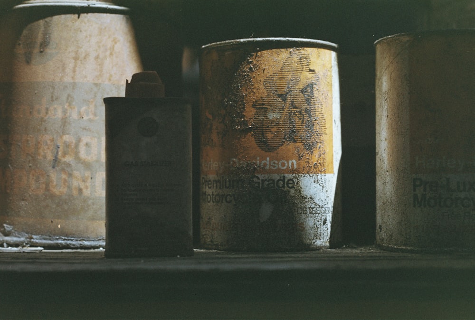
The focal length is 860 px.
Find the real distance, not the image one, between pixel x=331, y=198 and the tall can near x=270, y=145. 6.2 cm.
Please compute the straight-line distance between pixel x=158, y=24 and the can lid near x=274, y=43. 10.2 cm.
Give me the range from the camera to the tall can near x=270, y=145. 59.5 cm.
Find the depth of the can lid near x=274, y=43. 60.0 cm.
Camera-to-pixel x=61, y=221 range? 61.6 cm.
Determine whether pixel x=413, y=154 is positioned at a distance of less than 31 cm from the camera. No.
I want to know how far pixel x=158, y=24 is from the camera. 65.1 cm.
